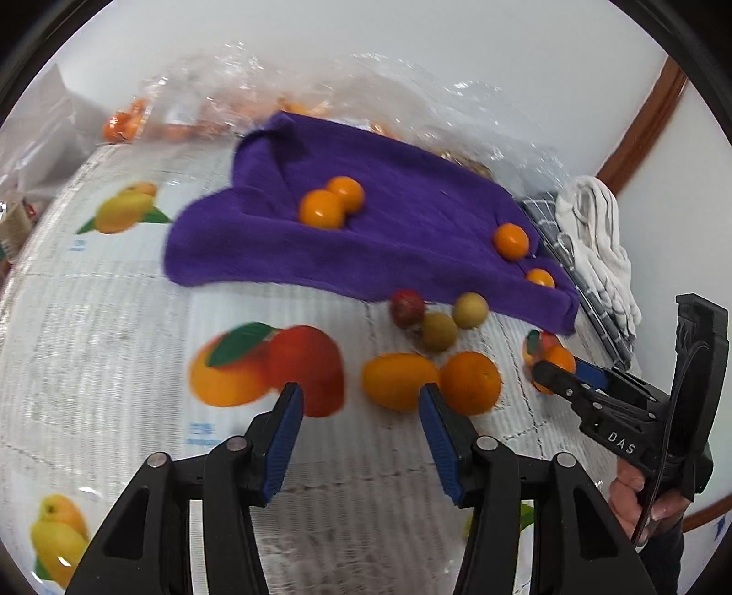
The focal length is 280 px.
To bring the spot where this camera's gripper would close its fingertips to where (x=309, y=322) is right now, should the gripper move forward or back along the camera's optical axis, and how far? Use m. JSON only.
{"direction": "forward", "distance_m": 0.030}

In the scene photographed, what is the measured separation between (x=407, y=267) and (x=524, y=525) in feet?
0.626

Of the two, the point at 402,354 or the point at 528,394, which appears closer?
the point at 402,354

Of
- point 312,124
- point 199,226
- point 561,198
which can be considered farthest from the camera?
point 561,198

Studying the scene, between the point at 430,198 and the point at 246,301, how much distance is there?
23.7 cm

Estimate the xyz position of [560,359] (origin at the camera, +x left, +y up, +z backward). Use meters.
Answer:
(-0.167, -0.035, -0.192)

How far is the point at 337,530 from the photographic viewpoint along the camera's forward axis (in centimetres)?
10.4

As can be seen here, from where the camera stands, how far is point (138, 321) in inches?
4.74

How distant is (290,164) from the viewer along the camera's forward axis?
0.771ft

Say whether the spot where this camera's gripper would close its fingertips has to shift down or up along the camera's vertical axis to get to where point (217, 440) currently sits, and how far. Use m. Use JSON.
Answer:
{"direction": "down", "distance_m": 0.022}

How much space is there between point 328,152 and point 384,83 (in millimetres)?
143

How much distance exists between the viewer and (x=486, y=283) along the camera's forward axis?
0.649ft

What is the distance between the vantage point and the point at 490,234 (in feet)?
0.990

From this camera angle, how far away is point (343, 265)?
16.3 centimetres

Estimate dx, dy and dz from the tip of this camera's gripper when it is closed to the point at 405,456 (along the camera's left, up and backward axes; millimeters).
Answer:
(-24, -39, -5)

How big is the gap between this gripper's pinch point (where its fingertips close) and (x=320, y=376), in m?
0.026

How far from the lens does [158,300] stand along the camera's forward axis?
13.1cm

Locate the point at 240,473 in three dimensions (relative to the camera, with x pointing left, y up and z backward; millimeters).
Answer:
(34, -44, -66)

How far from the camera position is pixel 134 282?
129 mm

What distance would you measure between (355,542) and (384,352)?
0.357 ft

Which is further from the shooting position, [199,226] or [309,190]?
[309,190]

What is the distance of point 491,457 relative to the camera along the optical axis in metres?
0.067

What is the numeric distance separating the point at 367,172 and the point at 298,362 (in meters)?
0.226

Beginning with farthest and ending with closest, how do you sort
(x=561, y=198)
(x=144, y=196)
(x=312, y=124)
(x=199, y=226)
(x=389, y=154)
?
(x=561, y=198), (x=389, y=154), (x=312, y=124), (x=144, y=196), (x=199, y=226)

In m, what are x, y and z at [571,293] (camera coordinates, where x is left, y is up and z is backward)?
(-0.226, 0.026, -0.241)

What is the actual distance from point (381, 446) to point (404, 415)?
2.3 centimetres

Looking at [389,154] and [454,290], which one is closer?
[454,290]
